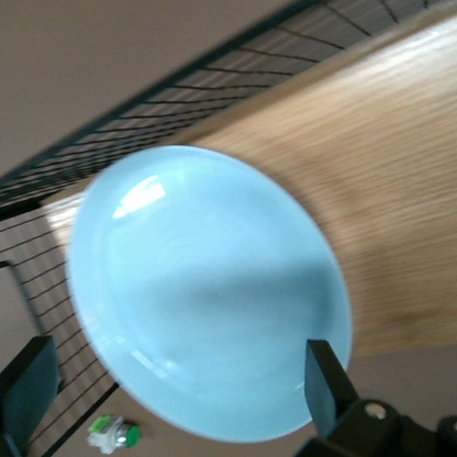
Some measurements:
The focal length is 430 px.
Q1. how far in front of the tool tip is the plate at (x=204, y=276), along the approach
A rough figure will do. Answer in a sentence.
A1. To be level with the plate, the gripper must still advance 9 cm.

